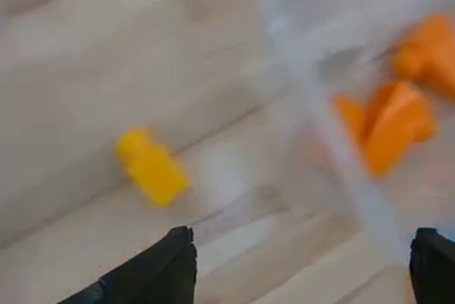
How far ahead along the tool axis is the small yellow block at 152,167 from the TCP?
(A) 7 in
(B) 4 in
(A)
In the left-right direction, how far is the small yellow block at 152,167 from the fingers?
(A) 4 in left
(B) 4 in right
(A)
